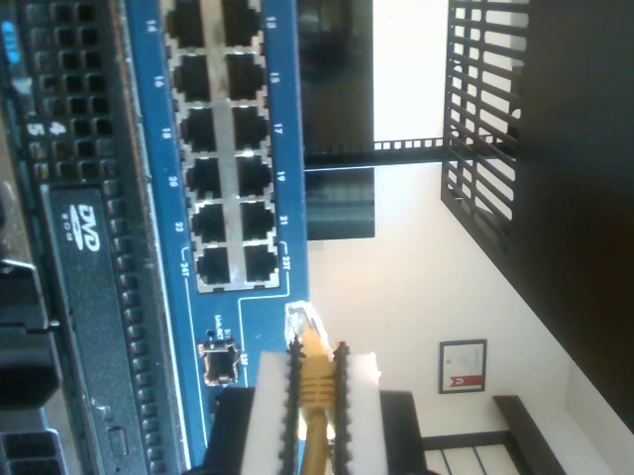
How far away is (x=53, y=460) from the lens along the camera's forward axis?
0.630 feet

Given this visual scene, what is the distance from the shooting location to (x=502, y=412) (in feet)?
10.15

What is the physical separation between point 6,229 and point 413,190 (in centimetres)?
257.7

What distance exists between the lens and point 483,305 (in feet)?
9.75

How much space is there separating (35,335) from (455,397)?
10.594 feet

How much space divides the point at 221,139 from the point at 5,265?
68mm

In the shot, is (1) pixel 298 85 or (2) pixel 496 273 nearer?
(1) pixel 298 85

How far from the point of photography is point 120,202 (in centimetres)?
16.7

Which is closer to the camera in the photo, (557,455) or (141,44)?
(141,44)

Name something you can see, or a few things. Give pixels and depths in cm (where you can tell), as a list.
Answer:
- blue network switch [282, 149]: 17.6 cm
- clear plug [304, 322]

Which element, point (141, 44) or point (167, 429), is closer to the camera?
point (141, 44)

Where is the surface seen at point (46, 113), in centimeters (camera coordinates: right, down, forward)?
(-7.1, -3.1, 15.5)

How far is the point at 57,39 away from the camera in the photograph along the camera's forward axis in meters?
0.15

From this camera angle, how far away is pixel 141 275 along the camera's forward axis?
0.18 metres

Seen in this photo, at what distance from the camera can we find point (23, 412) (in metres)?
0.18

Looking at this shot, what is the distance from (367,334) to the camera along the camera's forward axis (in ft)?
9.80

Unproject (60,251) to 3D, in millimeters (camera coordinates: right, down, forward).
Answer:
(-73, 5, 170)

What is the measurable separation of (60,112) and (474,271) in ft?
9.29
